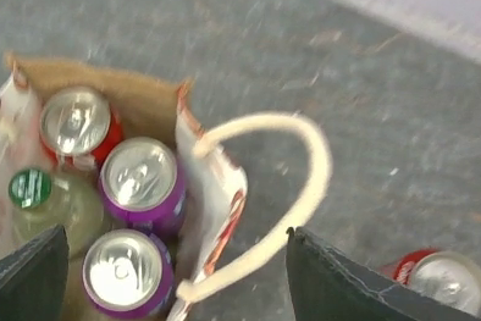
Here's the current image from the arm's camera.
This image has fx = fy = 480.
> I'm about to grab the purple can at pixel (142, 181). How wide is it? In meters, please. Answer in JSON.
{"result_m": 0.062}
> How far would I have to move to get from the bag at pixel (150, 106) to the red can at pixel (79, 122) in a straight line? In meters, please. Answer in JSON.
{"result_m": 0.057}
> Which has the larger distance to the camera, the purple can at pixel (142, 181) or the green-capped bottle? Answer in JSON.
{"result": "purple can"}
